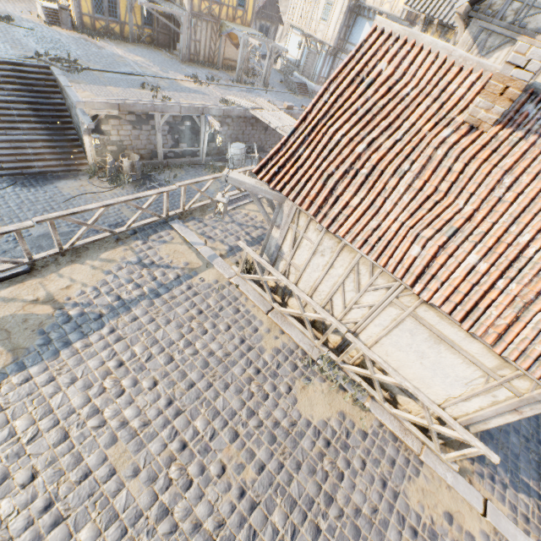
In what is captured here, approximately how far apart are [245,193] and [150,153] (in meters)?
8.64

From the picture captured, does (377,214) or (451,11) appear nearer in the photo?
(377,214)

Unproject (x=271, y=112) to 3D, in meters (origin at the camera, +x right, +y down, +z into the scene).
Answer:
(0.08, -10.51, 18.03)

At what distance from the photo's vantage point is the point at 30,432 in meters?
4.34

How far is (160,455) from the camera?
15.2 ft

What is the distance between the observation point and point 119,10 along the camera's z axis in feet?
63.5

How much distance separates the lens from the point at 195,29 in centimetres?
2036

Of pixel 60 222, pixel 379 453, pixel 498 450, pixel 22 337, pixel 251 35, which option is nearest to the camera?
pixel 22 337

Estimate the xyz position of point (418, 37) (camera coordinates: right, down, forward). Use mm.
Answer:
(3050, -4816, 5594)

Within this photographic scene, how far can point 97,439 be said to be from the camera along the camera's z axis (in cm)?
452

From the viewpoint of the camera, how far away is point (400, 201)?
5172 mm

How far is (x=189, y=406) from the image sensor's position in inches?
207

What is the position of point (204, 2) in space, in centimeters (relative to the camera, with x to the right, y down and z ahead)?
(-478, -1935, 1950)

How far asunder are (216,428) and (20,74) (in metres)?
18.3

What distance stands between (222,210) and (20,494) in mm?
5807

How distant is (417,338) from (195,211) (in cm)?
752

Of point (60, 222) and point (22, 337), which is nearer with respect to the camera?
point (22, 337)

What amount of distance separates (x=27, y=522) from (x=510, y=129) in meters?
9.82

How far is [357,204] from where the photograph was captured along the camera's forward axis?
17.5ft

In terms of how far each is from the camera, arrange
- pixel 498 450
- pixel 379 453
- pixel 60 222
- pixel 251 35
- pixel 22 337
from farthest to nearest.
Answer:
pixel 251 35 → pixel 60 222 → pixel 498 450 → pixel 379 453 → pixel 22 337

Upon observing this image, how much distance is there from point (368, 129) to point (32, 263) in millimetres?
7948

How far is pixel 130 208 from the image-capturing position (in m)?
13.3

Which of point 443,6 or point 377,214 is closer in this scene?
point 377,214
